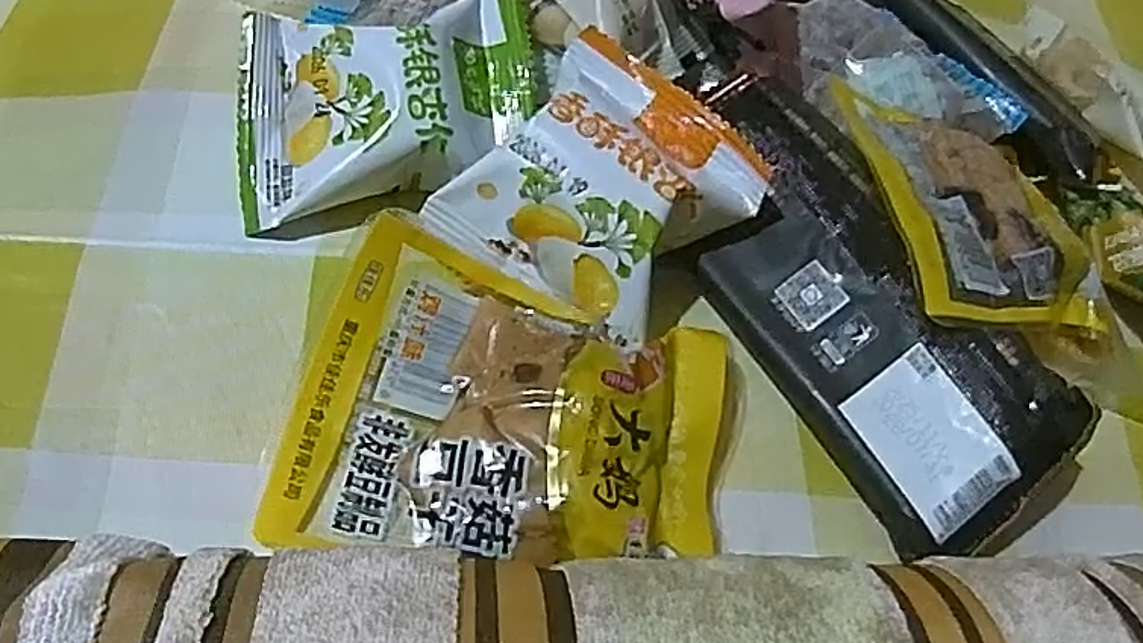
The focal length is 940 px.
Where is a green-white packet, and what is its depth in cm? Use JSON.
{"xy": [340, 112], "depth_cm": 21.1}
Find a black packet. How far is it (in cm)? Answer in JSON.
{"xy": [946, 426], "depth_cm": 18.3}
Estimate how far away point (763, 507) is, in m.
0.19
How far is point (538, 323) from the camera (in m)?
0.20
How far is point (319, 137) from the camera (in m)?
0.21
